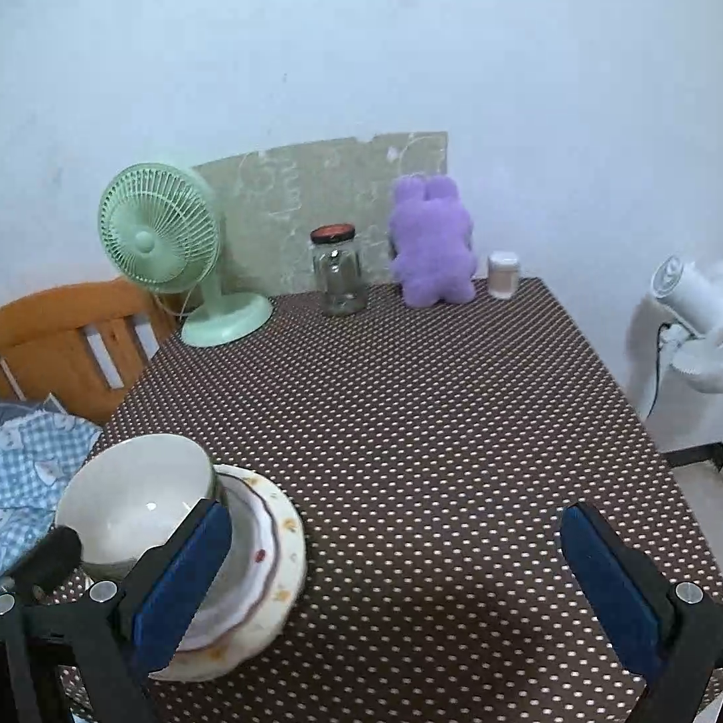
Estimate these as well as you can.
Q1. To put the green fan where the purple plush is, should it go right or left in the photo?
A1. right

Q2. Is the purple plush narrow enough for fingers limited to a 5.5 cm opening? Reply YES or NO.
A2. NO.

